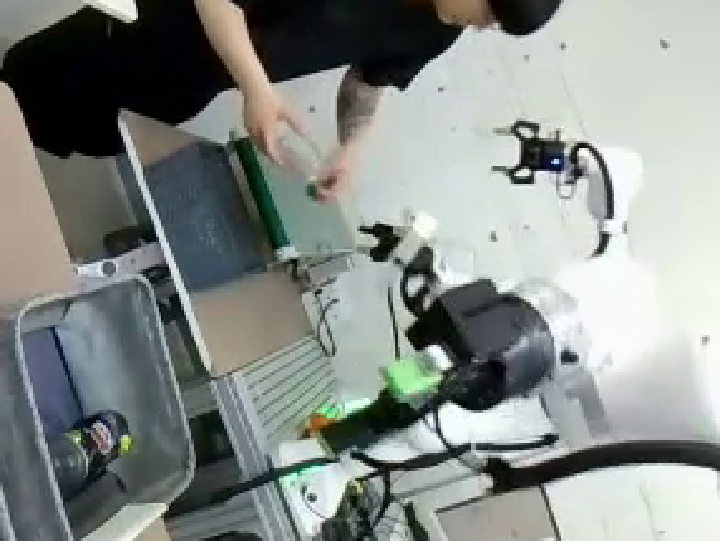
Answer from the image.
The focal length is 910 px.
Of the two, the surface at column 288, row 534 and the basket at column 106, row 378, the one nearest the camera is the basket at column 106, row 378.
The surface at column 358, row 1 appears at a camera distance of 1.57m.
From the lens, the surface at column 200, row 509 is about 1.96m away.
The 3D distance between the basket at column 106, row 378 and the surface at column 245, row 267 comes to 1.05m.
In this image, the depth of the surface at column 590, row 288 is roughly 0.72m.
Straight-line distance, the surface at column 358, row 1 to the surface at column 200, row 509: 1.13m.
